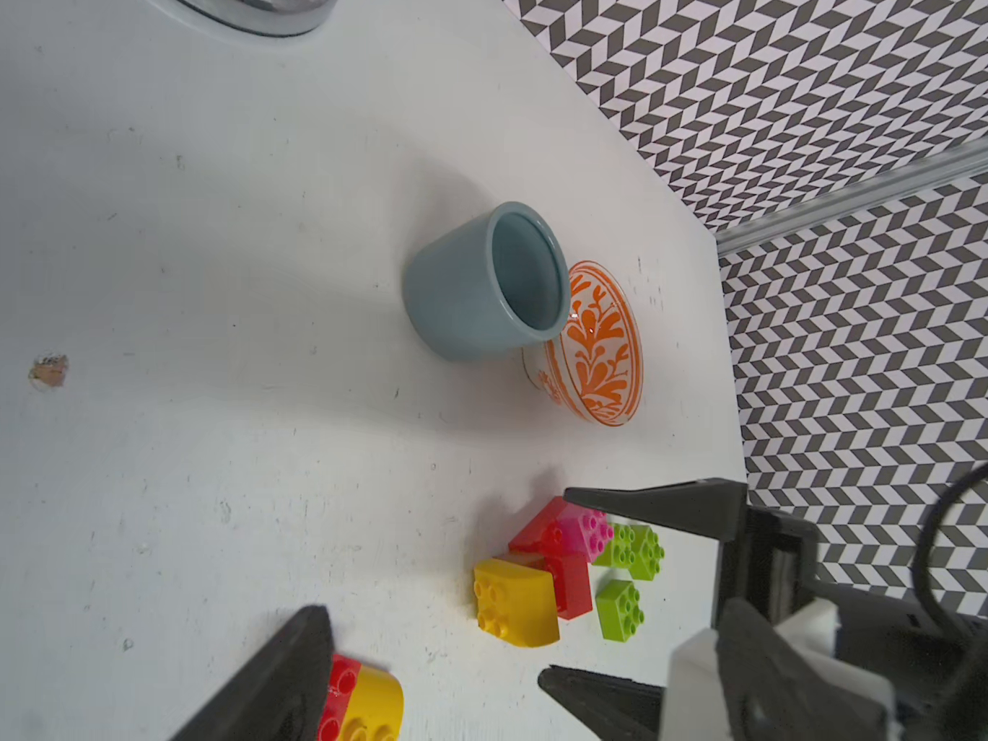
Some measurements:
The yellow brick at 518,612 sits 19 cm from the gripper's fingertips.
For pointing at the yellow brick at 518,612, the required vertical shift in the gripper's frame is down.
